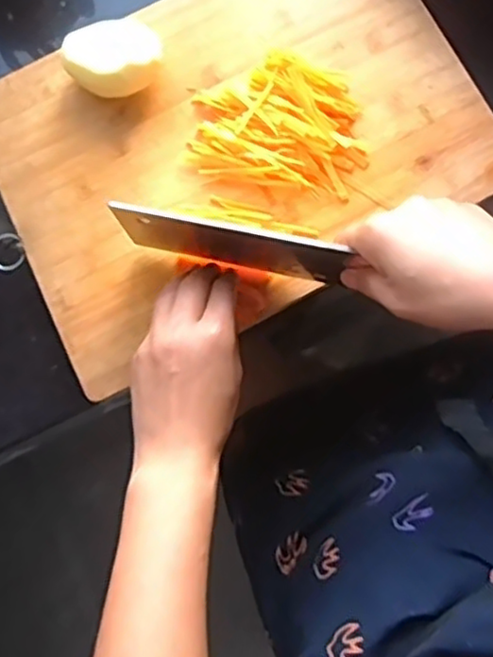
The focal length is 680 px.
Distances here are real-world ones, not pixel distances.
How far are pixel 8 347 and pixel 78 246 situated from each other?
9.5 centimetres

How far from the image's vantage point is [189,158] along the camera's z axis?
0.519 m

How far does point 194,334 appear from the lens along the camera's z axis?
435 millimetres

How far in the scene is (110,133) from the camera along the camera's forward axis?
1.726ft

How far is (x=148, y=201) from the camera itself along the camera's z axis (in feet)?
1.717

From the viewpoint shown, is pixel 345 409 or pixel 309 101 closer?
pixel 309 101

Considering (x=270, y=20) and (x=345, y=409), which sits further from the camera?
(x=345, y=409)

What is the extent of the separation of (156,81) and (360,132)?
0.168 m

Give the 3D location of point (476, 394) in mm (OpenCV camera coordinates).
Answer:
(207, 55, 632)

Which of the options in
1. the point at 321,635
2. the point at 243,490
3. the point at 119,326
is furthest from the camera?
the point at 243,490

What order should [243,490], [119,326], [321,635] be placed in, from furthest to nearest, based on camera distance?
[243,490] → [119,326] → [321,635]

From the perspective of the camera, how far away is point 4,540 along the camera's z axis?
1.307 m

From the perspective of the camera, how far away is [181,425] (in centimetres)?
42.8

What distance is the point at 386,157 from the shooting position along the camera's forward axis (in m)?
0.515

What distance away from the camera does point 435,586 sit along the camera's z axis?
409 millimetres

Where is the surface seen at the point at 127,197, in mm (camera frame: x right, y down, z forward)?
(-93, -104, 524)

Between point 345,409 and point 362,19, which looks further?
point 345,409

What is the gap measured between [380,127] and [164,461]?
29.4 centimetres

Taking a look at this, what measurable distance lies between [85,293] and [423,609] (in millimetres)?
305

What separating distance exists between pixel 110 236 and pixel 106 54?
0.139m

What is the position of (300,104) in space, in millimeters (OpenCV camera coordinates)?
(41, -172, 499)

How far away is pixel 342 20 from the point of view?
524mm
